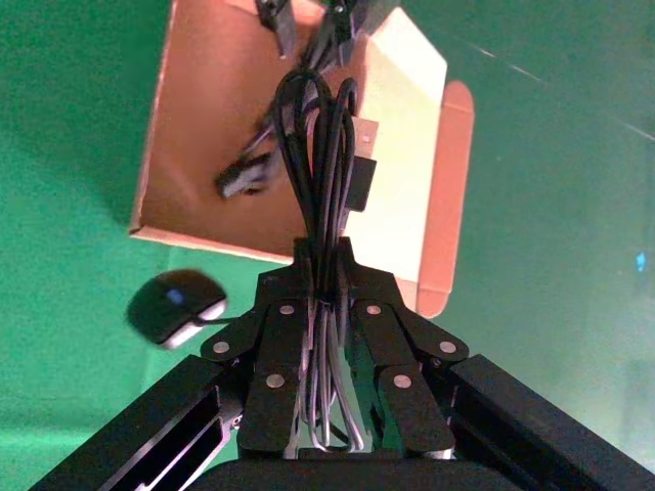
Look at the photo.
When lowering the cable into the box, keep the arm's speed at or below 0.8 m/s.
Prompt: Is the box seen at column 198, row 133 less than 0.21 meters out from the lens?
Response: No.

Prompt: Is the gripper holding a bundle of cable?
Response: Yes, a looped bundle of cable is held between its fingers.

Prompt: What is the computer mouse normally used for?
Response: It is used to move a pointer and click on things on a computer screen.

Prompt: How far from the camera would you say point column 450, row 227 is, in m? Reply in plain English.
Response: In this image, the depth of point column 450, row 227 is roughly 0.568 meters.

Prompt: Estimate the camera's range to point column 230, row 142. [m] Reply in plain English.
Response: The depth at point column 230, row 142 is 0.418 meters.

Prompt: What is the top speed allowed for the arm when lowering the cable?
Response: 0.8 m/s

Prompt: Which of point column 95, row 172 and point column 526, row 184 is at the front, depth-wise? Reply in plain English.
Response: Of point column 95, row 172 and point column 526, row 184, the shallower in depth is point column 95, row 172.

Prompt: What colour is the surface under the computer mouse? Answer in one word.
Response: Green

